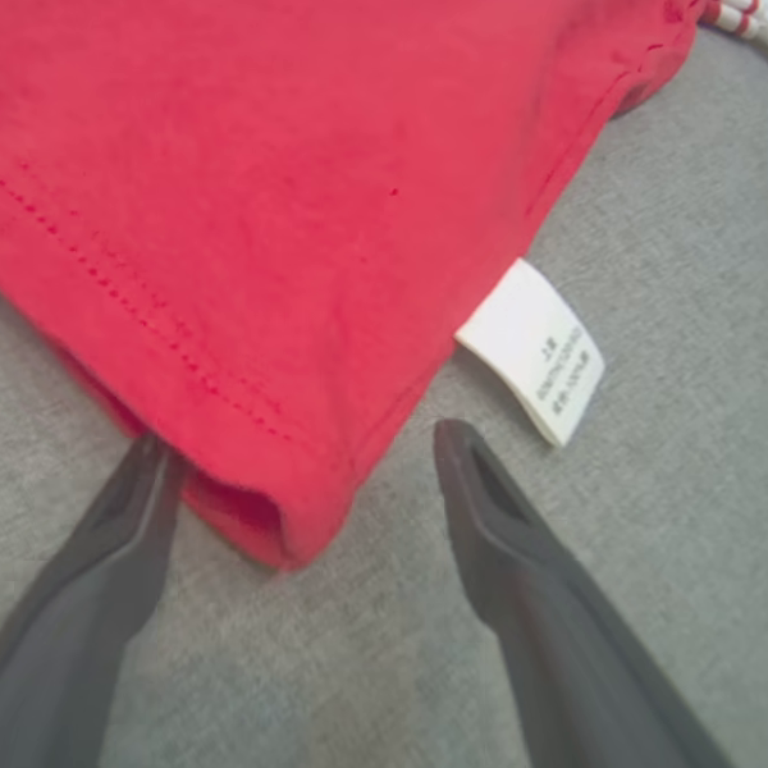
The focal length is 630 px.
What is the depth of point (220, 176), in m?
0.116
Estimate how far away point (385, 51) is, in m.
0.140
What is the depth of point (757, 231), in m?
0.180
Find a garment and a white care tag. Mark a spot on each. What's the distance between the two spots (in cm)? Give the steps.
Garment: at (233, 114), depth ≈ 12.3 cm
White care tag: at (522, 332), depth ≈ 12.0 cm
Offset in the image plane ≈ 7.0 cm
Depth offset = 12.3 - 12.0 = 0.3 cm
Total distance = sqrt(offset in the image plane^2 + depth offset^2) = sqrt(7.0^2 + 0.3^2) = 7.0 cm
